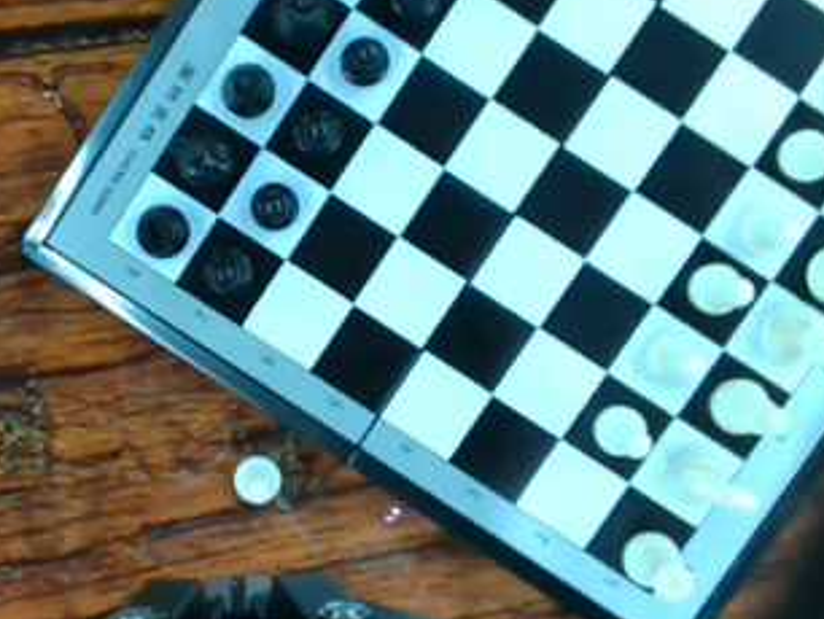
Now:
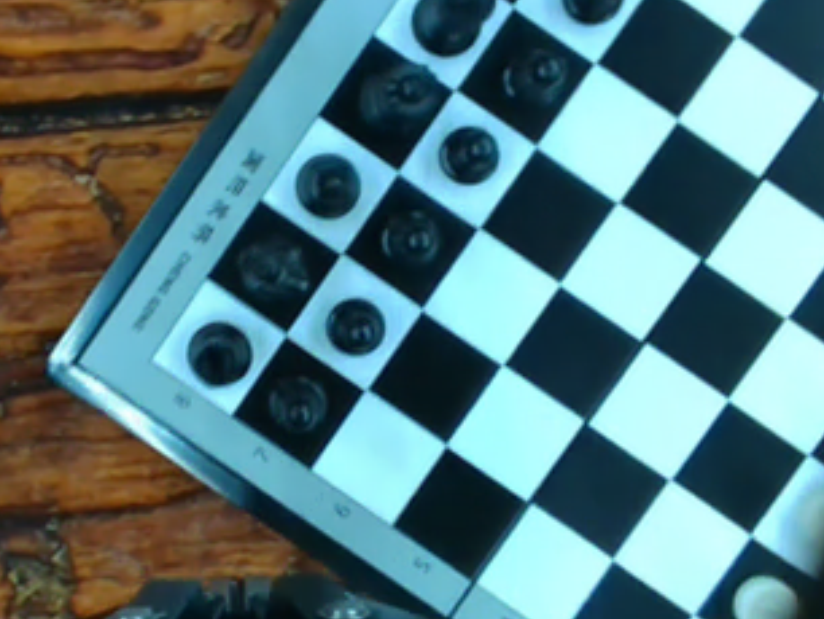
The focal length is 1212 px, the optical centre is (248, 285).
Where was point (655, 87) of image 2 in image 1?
[518, 1]
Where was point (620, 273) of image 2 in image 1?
[494, 157]
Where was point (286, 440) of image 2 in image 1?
[220, 302]
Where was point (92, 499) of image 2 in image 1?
[64, 360]
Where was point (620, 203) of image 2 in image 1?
[492, 99]
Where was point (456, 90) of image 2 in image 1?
[354, 8]
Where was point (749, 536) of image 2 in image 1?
[606, 373]
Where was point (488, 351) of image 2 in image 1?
[386, 224]
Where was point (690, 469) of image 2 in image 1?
[554, 318]
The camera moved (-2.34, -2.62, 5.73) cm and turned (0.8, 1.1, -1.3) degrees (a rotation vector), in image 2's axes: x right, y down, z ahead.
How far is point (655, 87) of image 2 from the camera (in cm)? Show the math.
In image 1: (518, 1)
Lens distortion: small
Without the rotation = (518, 1) rotated by (-0.8, -1.1, 1.3) degrees = (499, 26)
Disparity in x = 499 - 655 = -156 px
Pixels from centre = 499 - 248 = 251 px
Depth = (focal length * move right - pixels from centre * move ahead) / disparity = (1212 * (-2.34) - 251 * 5.73) / (-156) = (-2836.08 - 1438.23) / (-156) = -4274.31 / (-156) = 27.4 cm
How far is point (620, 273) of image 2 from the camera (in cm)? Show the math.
In image 1: (494, 157)
Lens distortion: small
Without the rotation = (494, 157) rotated by (-0.8, -1.1, 1.3) degrees = (472, 180)
Disparity in x = 472 - 620 = -148 px
Pixels from centre = 472 - 248 = 224 px
Depth = (focal length * move right - pixels from centre * move ahead) / disparity = (1212 * (-2.34) - 224 * 5.73) / (-148) = (-2836.08 - 1283.52) / (-148) = -4119.6 / (-148) = 27.8 cm
